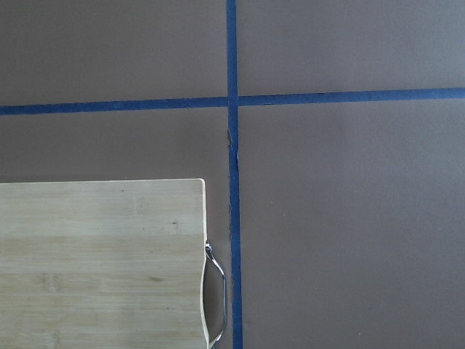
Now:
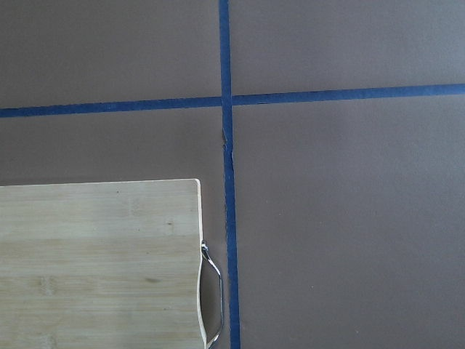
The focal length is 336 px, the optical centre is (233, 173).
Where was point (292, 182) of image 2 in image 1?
[297, 184]
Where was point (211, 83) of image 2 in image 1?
[217, 84]
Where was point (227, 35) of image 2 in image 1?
[234, 35]
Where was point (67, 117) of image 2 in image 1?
[74, 115]
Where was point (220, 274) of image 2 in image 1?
[224, 274]
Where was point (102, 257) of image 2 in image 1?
[106, 255]
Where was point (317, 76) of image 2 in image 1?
[323, 78]
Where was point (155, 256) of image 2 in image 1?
[159, 255]
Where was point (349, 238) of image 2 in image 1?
[353, 240]
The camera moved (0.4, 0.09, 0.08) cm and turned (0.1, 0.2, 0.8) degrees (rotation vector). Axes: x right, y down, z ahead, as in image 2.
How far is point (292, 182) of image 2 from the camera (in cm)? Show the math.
In image 1: (297, 184)
Lens distortion: small
Corrected for the turn = (297, 184) rotated by (-0.1, -0.2, -0.8) degrees = (296, 184)
Parallax in x = 296 - 292 = 4 px, too small to triangulate
Depth by eye ~ 34.2 cm
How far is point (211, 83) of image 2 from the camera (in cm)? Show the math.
In image 1: (217, 84)
Lens distortion: small
Corrected for the turn = (217, 84) rotated by (-0.1, -0.2, -0.8) degrees = (215, 85)
Parallax in x = 215 - 211 = 4 px, too small to triangulate
Depth by eye ~ 34.8 cm
